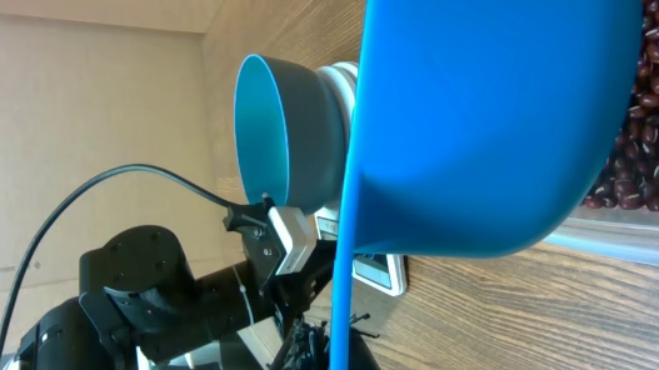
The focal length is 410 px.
Along the viewing direction, how far away is the point at (395, 274)? Measure in m. 0.363
Depth-wise, how much farther is the point at (4, 193) than the point at (449, 155)? Measure in m. 0.836
Can you measure the point at (449, 155) to the plain tan panel at pixel (64, 111)? Measure in m. 1.120
How far into the scene is the plain tan panel at pixel (64, 111), counting from the camera? Measure in m. 0.981
Could you tell me how far apart the point at (395, 274) and the point at (29, 319) really are? Measure in m. 1.042
What's the as-the-crow-flies distance from the point at (136, 48) to the point at (199, 183)? Measure in m. 0.383
Estimate the distance between the camera and the point at (136, 48). Measure in m. 1.051
